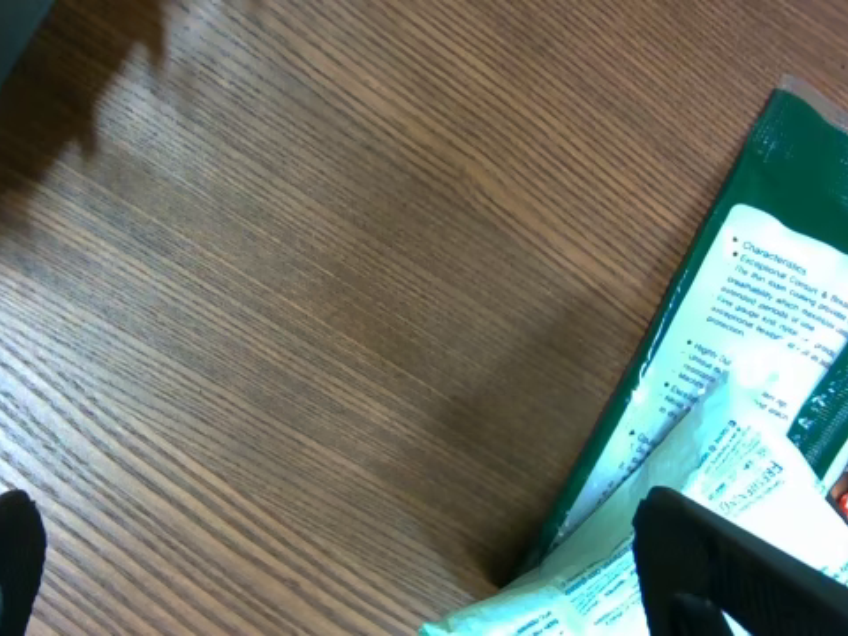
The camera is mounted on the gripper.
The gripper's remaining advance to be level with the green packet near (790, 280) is 9 centimeters.
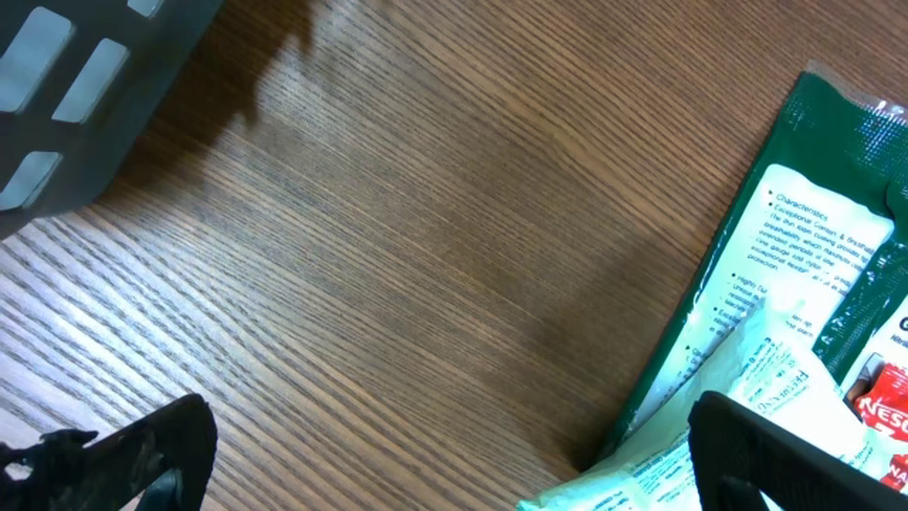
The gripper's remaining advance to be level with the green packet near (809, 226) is 9 centimeters.
